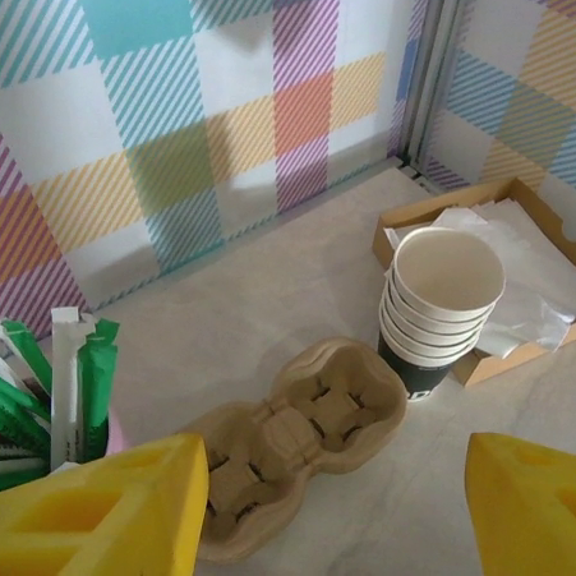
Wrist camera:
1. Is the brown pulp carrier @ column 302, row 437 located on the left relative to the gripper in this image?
yes
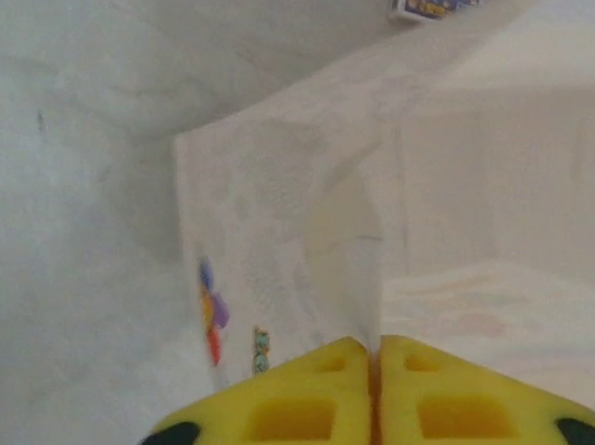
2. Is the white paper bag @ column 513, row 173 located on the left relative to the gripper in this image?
no
